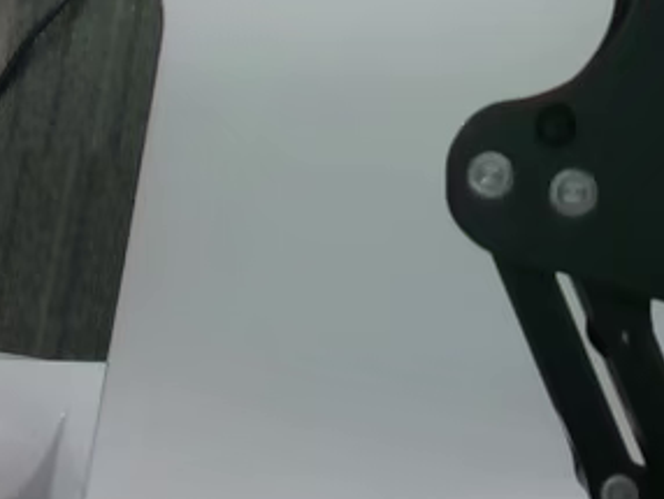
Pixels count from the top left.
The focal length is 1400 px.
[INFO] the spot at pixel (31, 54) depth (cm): 149.8
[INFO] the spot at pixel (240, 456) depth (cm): 37.0
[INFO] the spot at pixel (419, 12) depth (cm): 39.8
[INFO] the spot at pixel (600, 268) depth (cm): 16.3
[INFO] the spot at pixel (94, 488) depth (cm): 37.9
